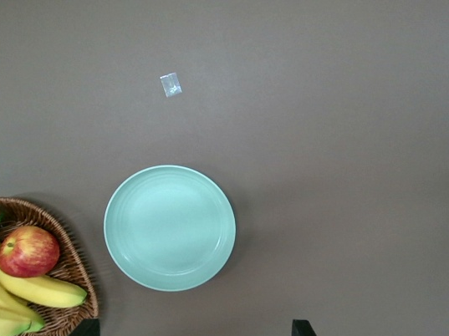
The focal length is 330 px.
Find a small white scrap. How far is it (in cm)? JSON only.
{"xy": [170, 84], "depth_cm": 47.2}
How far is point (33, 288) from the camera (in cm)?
47.2
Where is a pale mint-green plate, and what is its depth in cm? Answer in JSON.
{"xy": [170, 228], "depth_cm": 51.2}
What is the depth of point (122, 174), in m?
0.497
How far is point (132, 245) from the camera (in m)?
0.510
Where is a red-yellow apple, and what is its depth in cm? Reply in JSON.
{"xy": [28, 252], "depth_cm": 43.7}
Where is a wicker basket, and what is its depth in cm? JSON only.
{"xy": [73, 252], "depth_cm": 47.9}
